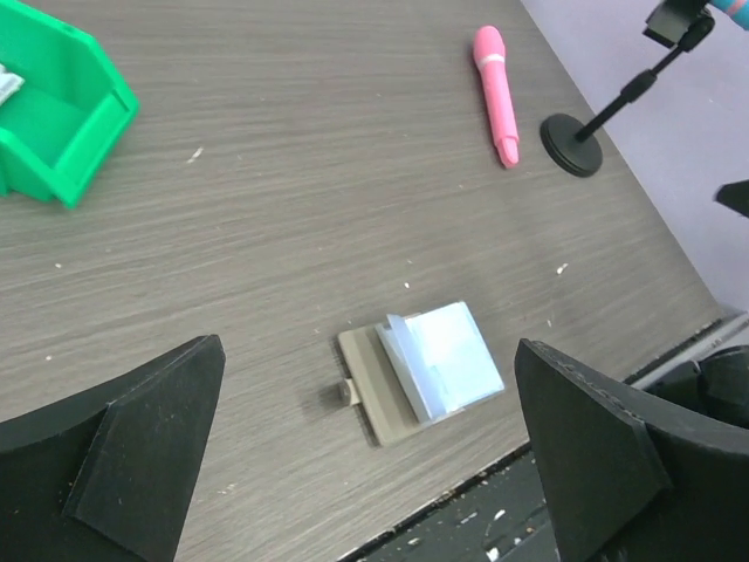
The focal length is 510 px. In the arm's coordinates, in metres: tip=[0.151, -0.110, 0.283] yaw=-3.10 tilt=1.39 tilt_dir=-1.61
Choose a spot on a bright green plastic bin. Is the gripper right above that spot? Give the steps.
Bright green plastic bin: at (43, 137)
Spot straight below the gripper: (216, 472)
Error right in the picture ≈ -0.179 m
Error up in the picture ≈ 0.254 m
Picture right, in the arm's axes = (cos(yaw), sin(yaw)) = (cos(-3.10), sin(-3.10)) = (-0.999, -0.042)
Picture up, in the arm's axes = (-sin(yaw), cos(yaw)) = (0.042, -0.999)
Move = error right · picture right + error up · picture up = -0.179 · (-0.999, -0.042) + 0.254 · (0.042, -0.999) = (0.189, -0.246) m
Target = tip + move = (0.151, -0.110) + (0.189, -0.246) = (0.340, -0.356) m
Length of the move = √(0.189² + (-0.246)²) = 0.310 m
Lined up (within 0.02 m)? 0.310 ≥ 0.02, so no
